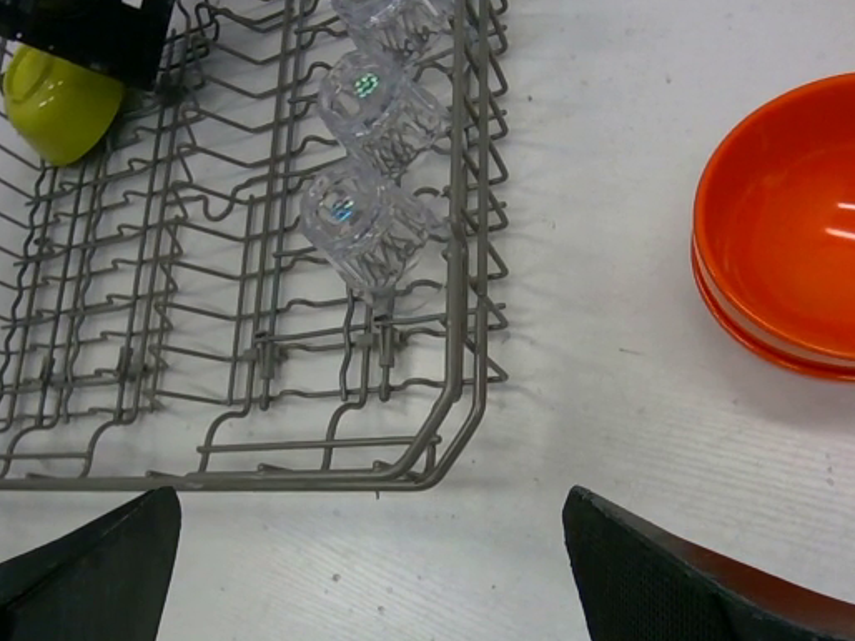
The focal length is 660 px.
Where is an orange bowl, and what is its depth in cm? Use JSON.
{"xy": [794, 198], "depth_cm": 25.2}
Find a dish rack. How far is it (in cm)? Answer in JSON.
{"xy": [117, 320], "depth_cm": 48.9}
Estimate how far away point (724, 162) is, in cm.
24.1
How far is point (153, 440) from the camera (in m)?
0.445
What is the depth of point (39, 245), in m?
0.555
